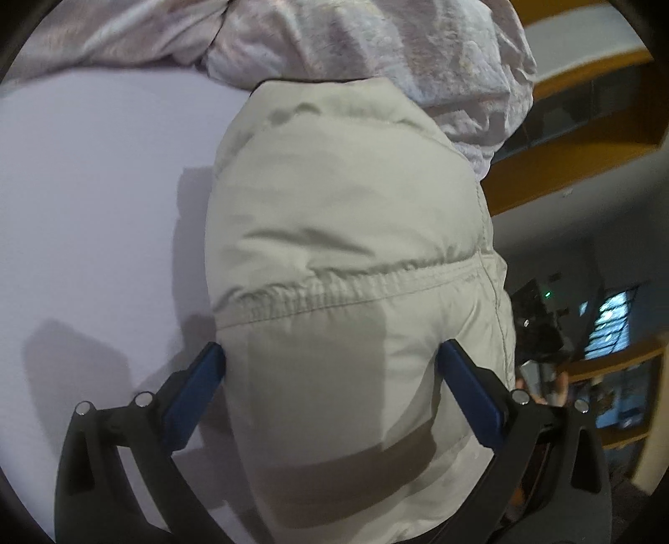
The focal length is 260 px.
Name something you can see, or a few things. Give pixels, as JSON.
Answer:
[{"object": "lit screen", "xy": [611, 322]}, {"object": "beige puffer jacket", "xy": [343, 201]}, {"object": "lavender bed sheet", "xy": [96, 188]}, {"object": "crumpled pale pink duvet", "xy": [376, 46]}]

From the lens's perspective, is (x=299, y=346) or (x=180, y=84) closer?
(x=299, y=346)

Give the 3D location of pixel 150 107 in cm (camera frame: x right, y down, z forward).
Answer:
(-13.9, -12.5, 12.7)

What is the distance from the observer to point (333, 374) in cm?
8.9

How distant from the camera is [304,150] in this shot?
9.9 centimetres

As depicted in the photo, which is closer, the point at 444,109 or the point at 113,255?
the point at 113,255

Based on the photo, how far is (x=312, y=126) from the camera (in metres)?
0.100

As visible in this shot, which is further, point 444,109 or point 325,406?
point 444,109

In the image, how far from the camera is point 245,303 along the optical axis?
99mm

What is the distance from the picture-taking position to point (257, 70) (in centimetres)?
18.0

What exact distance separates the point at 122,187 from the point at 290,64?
0.189m

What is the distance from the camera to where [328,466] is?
0.079 meters

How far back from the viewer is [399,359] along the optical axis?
0.094 m

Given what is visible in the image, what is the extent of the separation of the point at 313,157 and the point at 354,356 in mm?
80

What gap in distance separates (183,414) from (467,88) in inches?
15.94

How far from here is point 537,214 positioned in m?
1.349

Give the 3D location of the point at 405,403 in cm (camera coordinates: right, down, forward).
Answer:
(2.9, 5.2, 9.1)

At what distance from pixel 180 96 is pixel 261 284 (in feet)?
0.619
